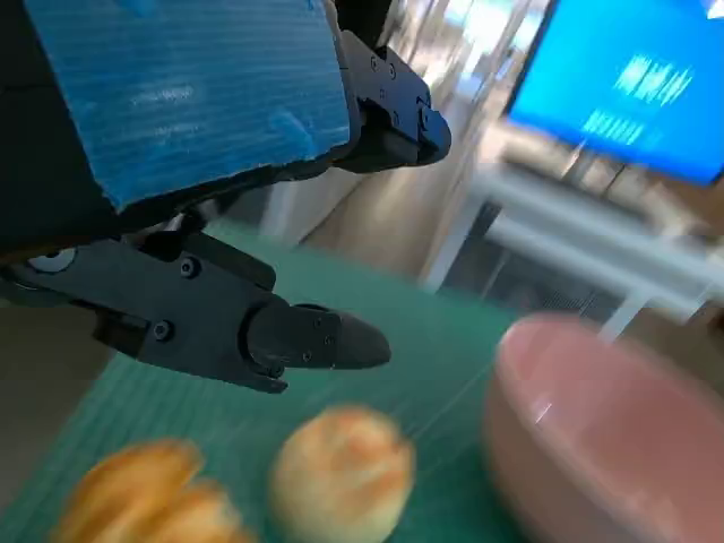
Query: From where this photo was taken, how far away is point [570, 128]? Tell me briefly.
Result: Roughly 0.923m from the viewpoint.
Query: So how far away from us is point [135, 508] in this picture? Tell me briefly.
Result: Around 0.165m.
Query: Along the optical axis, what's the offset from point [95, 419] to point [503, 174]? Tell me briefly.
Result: Around 0.801m deeper.
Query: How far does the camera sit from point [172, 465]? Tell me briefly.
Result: Looks like 0.191m.
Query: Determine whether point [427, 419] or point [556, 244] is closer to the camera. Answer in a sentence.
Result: Point [427, 419] is closer to the camera.
